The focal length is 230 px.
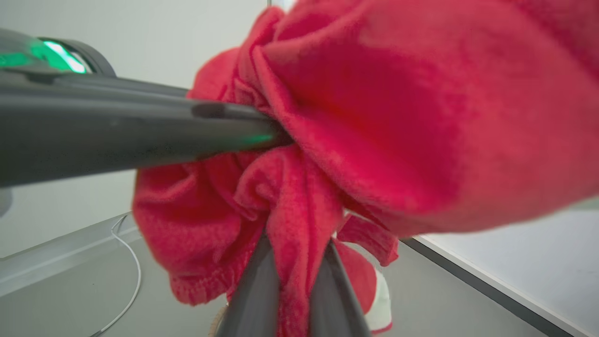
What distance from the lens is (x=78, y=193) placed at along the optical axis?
1.517 ft

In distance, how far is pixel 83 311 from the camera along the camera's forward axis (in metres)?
0.389

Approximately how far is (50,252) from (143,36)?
0.494 metres

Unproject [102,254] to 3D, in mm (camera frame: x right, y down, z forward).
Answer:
(-454, 159, 512)

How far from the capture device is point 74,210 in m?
0.464

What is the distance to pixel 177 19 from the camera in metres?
0.489

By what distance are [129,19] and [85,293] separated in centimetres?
54.9

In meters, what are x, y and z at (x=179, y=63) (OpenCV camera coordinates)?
(-0.279, -0.288, 0.530)

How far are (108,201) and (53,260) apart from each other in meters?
0.159

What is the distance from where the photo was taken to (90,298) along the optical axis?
1.350ft

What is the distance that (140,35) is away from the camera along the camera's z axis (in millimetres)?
463

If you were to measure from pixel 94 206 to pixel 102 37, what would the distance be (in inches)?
13.73

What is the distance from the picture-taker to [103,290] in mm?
429

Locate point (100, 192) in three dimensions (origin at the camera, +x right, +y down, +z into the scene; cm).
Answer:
(-43.5, 1.3, 48.8)

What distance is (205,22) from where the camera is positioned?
52.6 cm

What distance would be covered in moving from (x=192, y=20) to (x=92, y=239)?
54.8 cm

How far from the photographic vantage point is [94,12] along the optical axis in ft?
1.315
